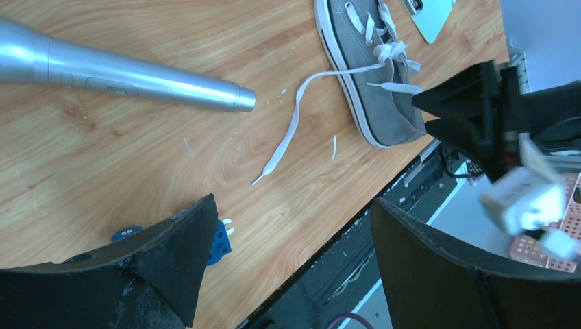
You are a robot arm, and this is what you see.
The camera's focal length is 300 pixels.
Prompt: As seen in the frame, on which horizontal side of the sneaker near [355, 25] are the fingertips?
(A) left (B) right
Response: A

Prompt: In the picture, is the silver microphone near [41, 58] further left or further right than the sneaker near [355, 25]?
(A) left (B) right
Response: A

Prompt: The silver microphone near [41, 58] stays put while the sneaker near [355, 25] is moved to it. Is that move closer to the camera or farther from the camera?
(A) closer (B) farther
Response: A

